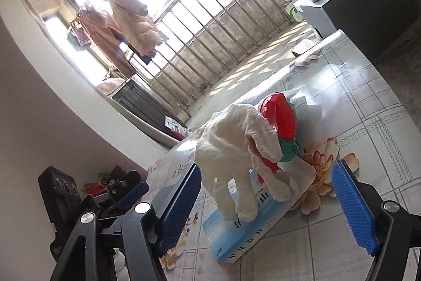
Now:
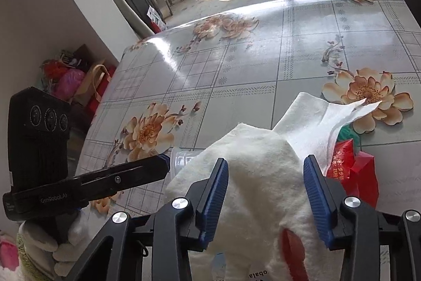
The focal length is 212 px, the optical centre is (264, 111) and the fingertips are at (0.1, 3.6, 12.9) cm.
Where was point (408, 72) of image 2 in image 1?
[354, 126]
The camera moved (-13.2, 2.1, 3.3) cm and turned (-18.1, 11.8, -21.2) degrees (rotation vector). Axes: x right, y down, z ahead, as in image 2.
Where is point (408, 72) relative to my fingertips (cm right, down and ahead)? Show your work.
In image 1: (354, 126)
Lens distortion: too large to triangulate
Depth by eye ~ 23.2 cm
Right of the camera ~ 19.3 cm
Down from the camera ~ -5.3 cm
Offset = (right, down, depth) - fingertips = (19.3, -5.3, 23.2) - (0.1, 3.6, 12.9) = (19.2, -8.9, 10.3) cm
Would the fingertips close on that exact spot? no
